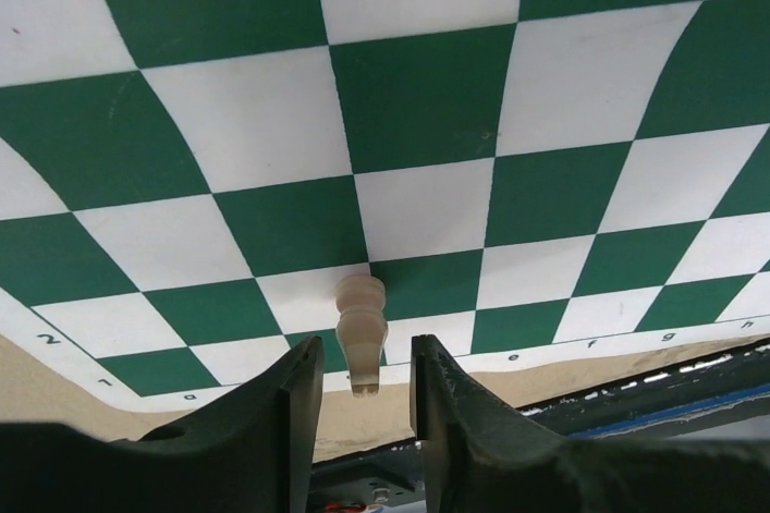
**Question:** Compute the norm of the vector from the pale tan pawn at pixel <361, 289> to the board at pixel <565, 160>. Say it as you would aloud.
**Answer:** three inches

